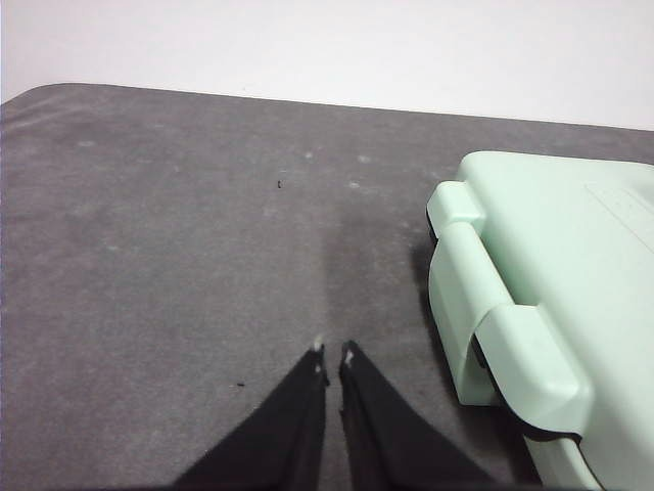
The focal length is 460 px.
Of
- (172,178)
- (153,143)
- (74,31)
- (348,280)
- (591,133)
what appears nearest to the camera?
(348,280)

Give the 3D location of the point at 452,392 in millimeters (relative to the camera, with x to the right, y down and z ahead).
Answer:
(66, 82, 262)

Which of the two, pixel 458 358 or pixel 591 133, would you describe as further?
pixel 591 133

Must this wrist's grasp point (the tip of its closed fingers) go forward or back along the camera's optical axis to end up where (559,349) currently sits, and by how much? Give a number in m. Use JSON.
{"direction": "forward", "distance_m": 0.062}

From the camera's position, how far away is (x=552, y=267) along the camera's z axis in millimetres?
220

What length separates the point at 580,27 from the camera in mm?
645

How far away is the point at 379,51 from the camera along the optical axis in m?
0.653

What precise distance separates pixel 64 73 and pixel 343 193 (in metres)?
0.471

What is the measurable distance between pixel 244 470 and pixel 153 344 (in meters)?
0.222

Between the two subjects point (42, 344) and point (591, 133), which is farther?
point (591, 133)

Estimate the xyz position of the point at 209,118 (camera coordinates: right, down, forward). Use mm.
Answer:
(-159, -163, 593)

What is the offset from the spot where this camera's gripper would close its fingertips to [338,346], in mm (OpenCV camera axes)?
(2, 32, 160)

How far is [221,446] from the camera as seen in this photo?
76 millimetres

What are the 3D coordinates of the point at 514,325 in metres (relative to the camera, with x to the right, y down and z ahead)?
(0.076, 0.034, 0.198)

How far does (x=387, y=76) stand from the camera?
672 mm

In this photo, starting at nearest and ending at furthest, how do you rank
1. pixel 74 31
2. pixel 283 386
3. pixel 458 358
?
pixel 283 386 < pixel 458 358 < pixel 74 31

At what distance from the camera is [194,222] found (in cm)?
38.2

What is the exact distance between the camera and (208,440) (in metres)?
0.224

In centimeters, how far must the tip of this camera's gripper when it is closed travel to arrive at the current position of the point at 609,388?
10.8

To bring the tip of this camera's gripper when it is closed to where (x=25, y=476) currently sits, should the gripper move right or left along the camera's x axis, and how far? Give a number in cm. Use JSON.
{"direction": "left", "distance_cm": 13.5}

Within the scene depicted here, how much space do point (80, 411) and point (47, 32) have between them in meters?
0.591

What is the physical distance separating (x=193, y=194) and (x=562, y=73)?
0.568m

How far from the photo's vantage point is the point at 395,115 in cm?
68.1

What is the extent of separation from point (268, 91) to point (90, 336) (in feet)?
1.616

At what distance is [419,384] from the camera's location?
0.265 meters

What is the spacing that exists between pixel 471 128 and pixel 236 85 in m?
0.340

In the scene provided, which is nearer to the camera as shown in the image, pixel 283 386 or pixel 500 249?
pixel 283 386
